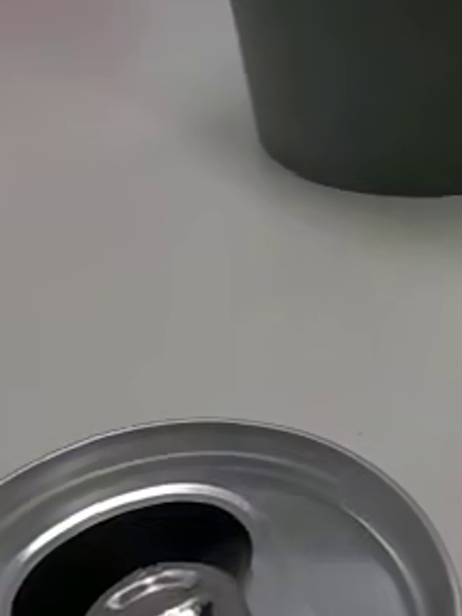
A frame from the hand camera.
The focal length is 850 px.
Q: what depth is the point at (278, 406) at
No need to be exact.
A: 25 cm
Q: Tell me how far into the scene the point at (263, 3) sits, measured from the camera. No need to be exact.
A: 35 cm
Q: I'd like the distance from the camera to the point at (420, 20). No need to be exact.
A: 32 cm
